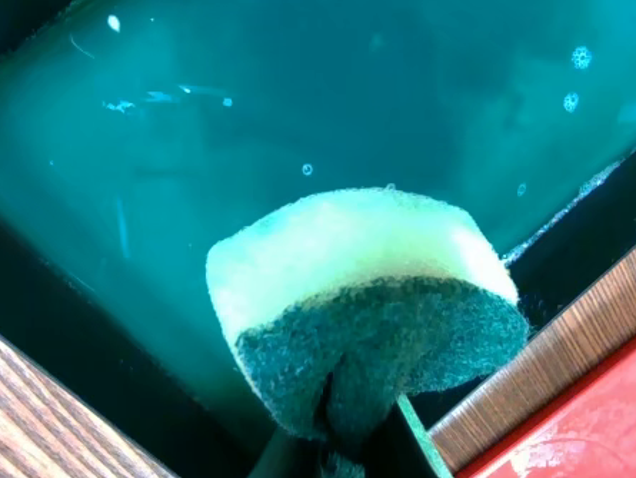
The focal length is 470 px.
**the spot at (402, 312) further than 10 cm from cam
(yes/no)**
no

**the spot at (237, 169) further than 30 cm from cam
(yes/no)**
no

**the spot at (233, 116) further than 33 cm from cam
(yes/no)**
no

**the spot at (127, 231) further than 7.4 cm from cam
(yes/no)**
yes

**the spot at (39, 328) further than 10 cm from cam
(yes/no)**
yes

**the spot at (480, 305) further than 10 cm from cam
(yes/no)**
no

